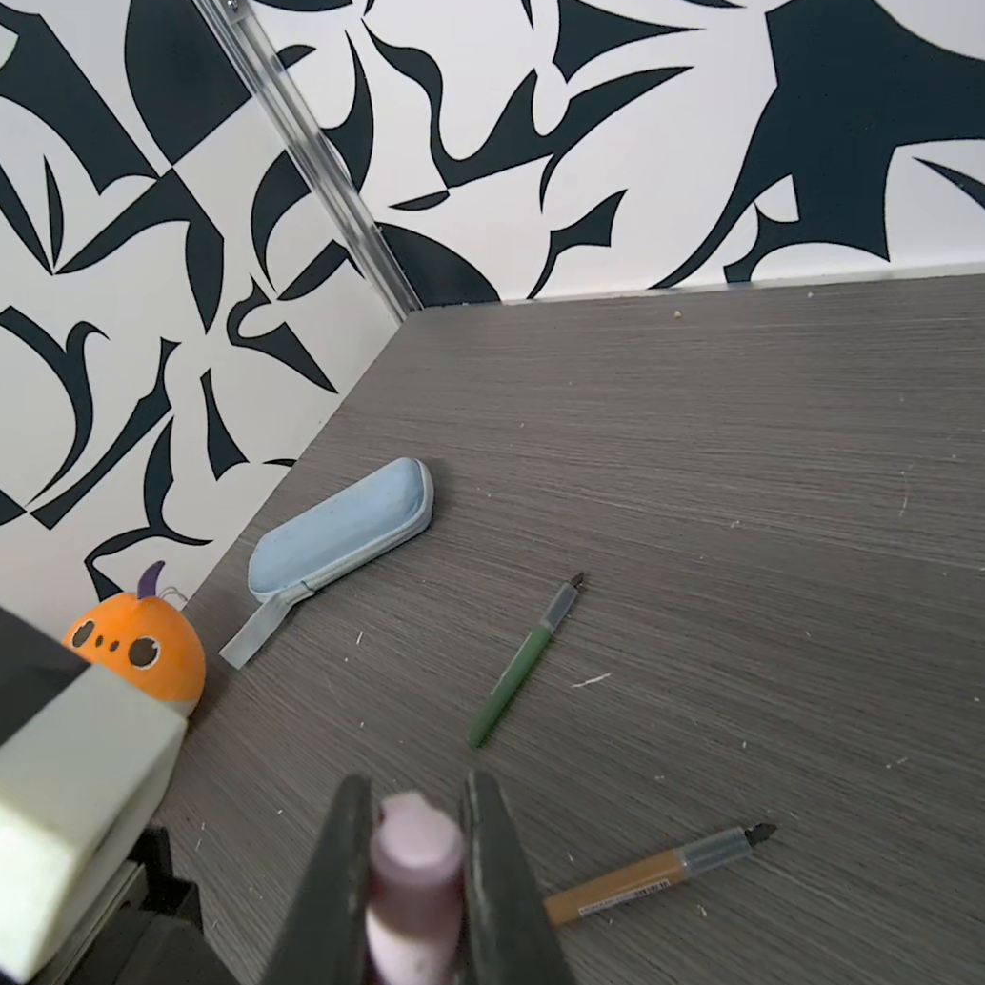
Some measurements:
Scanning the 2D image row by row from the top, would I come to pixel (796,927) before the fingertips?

no

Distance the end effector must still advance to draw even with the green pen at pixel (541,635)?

9.6 inches

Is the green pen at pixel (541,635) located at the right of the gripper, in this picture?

yes

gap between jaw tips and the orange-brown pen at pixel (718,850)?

10.1 inches

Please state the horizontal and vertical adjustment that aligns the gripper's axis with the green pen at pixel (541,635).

2.8 inches right, 7.5 inches down

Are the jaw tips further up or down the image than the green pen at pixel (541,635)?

down

